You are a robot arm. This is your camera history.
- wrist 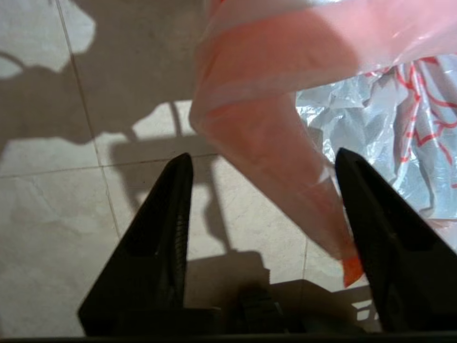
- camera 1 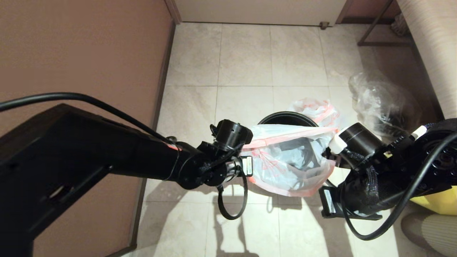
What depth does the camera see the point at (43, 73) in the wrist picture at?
About 356 mm.
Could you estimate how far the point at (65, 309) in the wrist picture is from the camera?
About 522 mm.
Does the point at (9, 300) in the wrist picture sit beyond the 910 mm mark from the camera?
No.
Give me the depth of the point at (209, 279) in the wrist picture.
About 545 mm.
